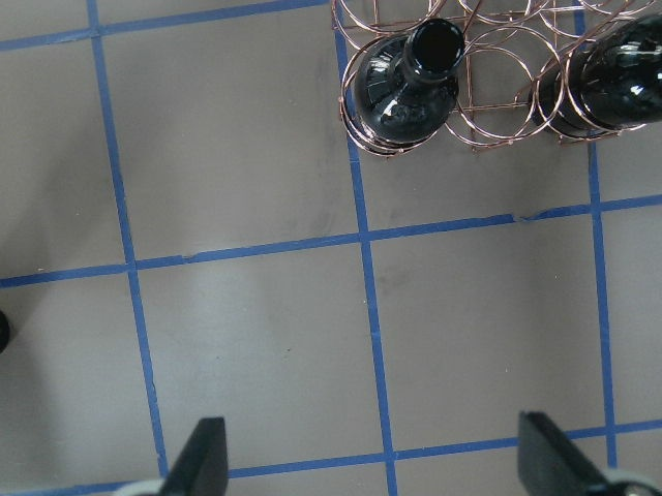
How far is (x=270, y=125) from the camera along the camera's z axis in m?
0.482

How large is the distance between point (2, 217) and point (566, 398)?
621 mm

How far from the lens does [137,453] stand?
20.36 inches

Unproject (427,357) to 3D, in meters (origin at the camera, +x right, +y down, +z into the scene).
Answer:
(0.095, 0.118, 0.503)

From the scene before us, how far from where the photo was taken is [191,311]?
0.502 metres

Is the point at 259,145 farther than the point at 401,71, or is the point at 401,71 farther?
the point at 259,145

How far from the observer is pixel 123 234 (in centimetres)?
49.4

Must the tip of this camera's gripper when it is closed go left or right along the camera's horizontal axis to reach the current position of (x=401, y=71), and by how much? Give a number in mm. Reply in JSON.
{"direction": "right", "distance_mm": 27}

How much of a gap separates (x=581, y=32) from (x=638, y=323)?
302mm

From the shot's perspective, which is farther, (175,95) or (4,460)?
(4,460)

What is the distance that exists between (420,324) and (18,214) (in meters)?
0.434

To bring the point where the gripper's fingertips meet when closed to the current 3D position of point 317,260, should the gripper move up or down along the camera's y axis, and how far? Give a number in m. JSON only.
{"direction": "up", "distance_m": 0.044}

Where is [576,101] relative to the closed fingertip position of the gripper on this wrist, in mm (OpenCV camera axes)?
(176, -172, 212)

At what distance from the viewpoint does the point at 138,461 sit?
1.700 feet

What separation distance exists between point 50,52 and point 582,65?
492 mm

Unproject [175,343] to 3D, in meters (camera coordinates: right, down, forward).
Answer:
(-0.171, 0.104, 0.505)

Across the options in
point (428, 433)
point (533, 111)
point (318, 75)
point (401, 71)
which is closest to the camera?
point (401, 71)

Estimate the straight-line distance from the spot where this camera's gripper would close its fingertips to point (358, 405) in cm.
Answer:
36.7

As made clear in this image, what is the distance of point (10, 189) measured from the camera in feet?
1.612

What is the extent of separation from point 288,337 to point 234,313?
6.2cm

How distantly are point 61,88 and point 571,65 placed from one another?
474 mm

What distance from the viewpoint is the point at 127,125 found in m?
0.484

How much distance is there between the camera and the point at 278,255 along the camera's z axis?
49.5cm

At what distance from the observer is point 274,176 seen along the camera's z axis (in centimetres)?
48.7

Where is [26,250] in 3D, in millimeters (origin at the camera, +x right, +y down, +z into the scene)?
(-325, 6, 497)

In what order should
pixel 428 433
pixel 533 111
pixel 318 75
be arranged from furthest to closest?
pixel 428 433
pixel 318 75
pixel 533 111

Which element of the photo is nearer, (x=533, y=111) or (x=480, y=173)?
(x=533, y=111)
